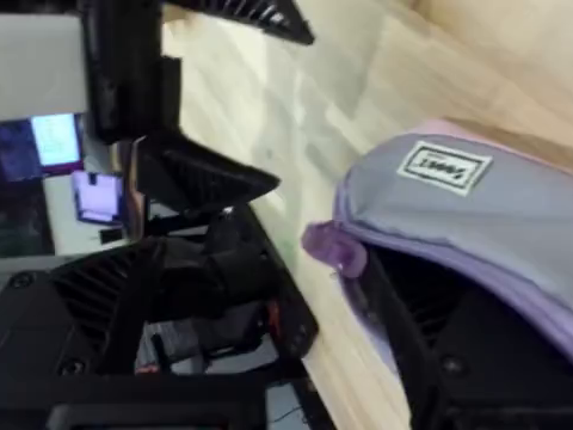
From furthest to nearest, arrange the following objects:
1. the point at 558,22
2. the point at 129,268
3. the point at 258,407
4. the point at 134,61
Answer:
1. the point at 134,61
2. the point at 558,22
3. the point at 129,268
4. the point at 258,407

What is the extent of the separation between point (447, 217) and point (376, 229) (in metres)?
0.032

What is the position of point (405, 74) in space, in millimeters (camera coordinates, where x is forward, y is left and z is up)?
(284, -76, 90)

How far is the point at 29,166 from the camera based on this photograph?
2.154 m

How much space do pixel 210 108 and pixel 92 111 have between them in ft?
1.078

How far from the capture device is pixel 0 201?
2467 millimetres

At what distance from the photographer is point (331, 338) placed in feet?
1.388

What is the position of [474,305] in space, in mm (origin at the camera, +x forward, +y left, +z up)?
(129, -54, -26)

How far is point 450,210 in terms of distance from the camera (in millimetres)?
189

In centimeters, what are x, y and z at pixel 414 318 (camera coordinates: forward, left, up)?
(12.9, -3.7, -3.0)

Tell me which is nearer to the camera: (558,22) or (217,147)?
(558,22)

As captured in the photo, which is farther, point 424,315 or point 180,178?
point 180,178

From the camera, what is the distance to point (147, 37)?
0.882 feet

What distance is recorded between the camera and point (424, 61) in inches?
10.59

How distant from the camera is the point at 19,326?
4.61 inches

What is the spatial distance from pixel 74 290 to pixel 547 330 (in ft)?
0.453

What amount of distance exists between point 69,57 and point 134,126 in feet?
0.192

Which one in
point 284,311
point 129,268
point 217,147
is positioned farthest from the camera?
point 217,147

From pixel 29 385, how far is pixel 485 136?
0.773ft

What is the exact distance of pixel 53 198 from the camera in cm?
261.4

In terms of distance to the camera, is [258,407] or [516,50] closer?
[258,407]

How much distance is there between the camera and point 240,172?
11.48 inches

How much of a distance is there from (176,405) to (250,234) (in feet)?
1.404
